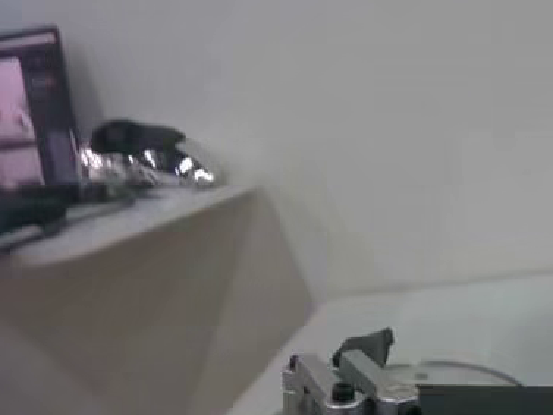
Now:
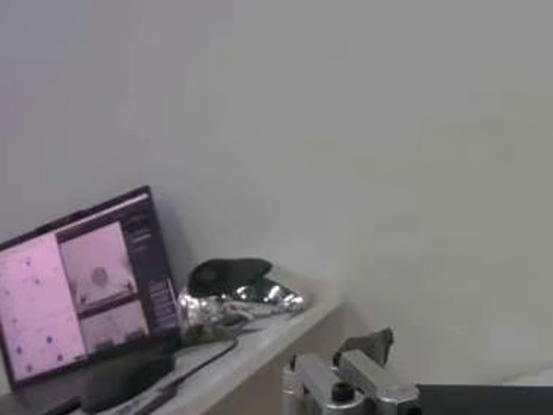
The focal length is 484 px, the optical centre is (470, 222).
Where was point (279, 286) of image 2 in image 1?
[190, 159]
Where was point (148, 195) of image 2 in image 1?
[56, 38]
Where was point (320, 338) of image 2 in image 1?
[227, 219]
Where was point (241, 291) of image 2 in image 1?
[149, 156]
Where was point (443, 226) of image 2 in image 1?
[366, 132]
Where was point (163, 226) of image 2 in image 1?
[70, 73]
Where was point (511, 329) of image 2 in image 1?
[413, 242]
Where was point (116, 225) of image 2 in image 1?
[15, 61]
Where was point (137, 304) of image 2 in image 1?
[33, 151]
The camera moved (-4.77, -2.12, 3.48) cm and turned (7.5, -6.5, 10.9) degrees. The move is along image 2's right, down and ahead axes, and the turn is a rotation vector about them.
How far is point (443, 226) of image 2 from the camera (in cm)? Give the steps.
Match in image 1: (366, 132)
Lens distortion: small
Corrected for the turn = (366, 132) rotated by (-7.5, 6.5, -10.9) degrees = (414, 212)
Parallax in x = 414 − 443 = -29 px
Pixels from centre = 414 − 470 = -56 px
Depth = (focal length × move right − pixels from centre × move ahead) / parallax = (484 × (-4.77) − (-56) × 3.48) / (-29) = (-2308.68 − (-194.88)) / (-29) = -2113.8 / (-29) = 72.9 cm
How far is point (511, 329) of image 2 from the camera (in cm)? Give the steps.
Match in image 1: (413, 242)
Lens distortion: small
Corrected for the turn = (413, 242) rotated by (-7.5, 6.5, -10.9) degrees = (478, 311)
Parallax in x = 478 − 511 = -33 px
Pixels from centre = 478 − 470 = 8 px
Depth = (focal length × move right − pixels from centre × move ahead) / parallax = (484 × (-4.77) − 8 × 3.48) / (-33) = (-2308.68 − 27.84) / (-33) = -2336.52 / (-33) = 70.8 cm
